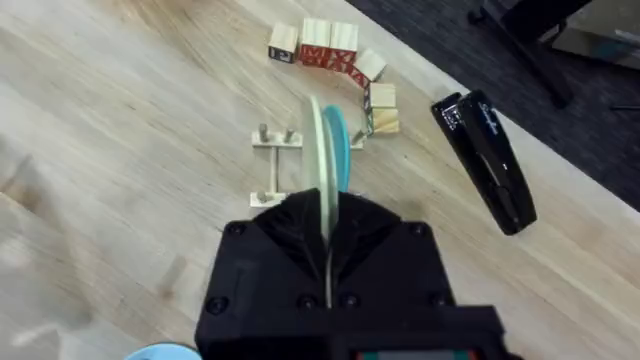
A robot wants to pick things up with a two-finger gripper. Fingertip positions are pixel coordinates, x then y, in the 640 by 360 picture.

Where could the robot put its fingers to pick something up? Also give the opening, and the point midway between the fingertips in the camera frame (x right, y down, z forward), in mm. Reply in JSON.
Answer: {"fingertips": [[318, 81], [365, 29]], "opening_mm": 87, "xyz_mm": [20, -137, 417]}

